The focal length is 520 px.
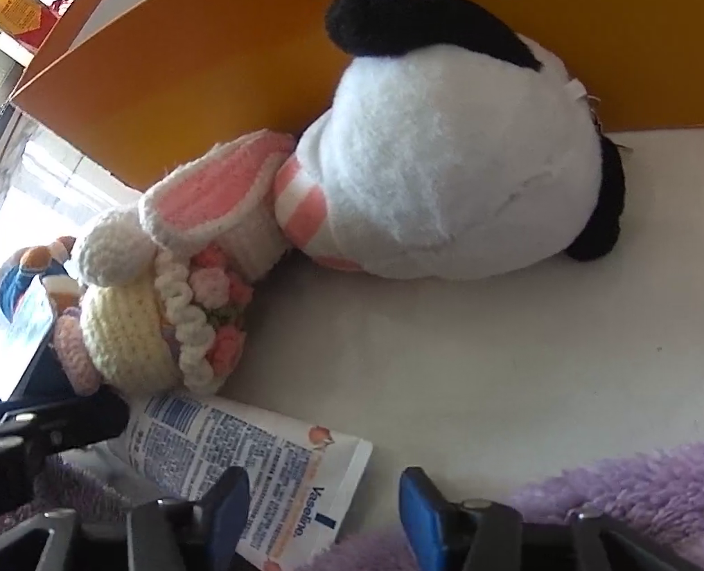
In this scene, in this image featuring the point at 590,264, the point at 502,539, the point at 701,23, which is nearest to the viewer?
the point at 502,539

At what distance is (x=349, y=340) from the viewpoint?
0.183 meters

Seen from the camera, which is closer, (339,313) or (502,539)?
(502,539)

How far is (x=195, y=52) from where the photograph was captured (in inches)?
6.78

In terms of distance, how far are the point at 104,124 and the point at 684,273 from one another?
0.238 metres

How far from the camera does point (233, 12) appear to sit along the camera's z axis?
155 mm

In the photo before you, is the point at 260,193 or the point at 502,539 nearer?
the point at 502,539

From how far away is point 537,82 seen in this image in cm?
12.2

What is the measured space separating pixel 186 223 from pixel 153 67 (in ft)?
0.226

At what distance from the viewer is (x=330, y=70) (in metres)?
0.173

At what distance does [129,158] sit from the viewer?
0.232 m

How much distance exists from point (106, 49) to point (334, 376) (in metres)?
0.155

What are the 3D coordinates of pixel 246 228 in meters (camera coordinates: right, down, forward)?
(-0.038, -0.021, 0.182)

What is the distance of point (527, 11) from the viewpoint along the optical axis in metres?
0.134

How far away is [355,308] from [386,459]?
5.8 cm

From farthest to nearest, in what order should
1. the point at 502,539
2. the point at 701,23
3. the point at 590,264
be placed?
the point at 590,264
the point at 701,23
the point at 502,539

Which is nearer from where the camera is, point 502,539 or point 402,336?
point 502,539

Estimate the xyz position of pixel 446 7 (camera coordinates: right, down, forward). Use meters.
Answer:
(0.025, -0.074, 0.121)

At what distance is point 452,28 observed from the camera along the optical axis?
0.398 feet

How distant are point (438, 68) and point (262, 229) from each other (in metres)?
0.090

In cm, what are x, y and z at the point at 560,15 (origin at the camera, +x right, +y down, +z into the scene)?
(6.2, -8.3, 13.1)

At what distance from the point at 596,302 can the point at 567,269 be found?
0.016 metres

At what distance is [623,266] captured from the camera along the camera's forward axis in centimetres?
14.8
